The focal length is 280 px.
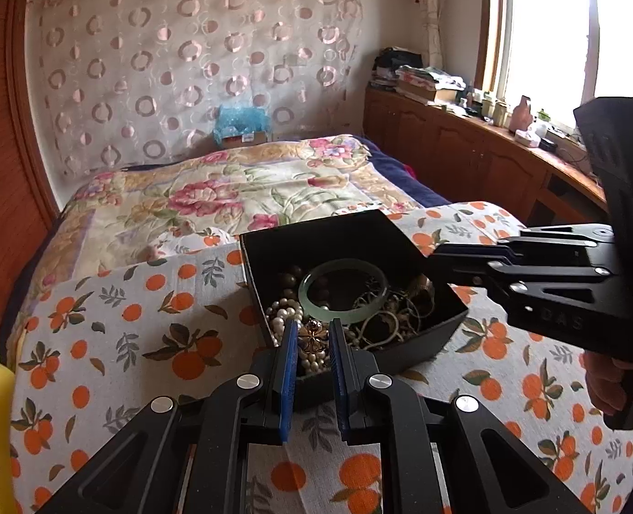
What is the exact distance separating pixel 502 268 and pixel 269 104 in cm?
201.3

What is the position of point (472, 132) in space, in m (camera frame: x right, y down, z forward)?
(0.825, -0.658, 1.222)

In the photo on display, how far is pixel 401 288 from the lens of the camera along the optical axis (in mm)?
231

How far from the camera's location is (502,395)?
0.17 metres

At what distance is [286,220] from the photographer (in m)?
0.82

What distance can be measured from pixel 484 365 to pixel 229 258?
0.855 feet

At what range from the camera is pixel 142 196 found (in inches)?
37.47

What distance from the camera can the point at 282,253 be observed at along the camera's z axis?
0.765ft

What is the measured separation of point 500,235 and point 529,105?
1.36 metres

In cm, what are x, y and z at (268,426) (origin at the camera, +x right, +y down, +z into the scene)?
(-1.2, 4.3, 6.1)

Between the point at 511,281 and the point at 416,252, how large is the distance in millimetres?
105

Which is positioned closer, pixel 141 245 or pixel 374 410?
pixel 374 410

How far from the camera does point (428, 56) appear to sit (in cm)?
154.7

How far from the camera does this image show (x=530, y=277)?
0.339 feet

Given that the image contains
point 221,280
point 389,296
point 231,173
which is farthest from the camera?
point 231,173

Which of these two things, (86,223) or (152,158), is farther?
(152,158)

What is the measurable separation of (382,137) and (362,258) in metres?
1.98

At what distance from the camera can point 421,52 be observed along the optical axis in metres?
1.59

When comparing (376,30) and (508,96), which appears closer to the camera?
(508,96)

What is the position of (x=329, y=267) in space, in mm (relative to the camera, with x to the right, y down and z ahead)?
(11, 10, 246)

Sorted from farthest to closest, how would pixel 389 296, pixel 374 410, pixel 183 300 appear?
pixel 183 300
pixel 389 296
pixel 374 410

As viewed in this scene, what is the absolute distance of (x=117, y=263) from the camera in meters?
0.65

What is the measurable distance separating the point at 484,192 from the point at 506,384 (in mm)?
1380
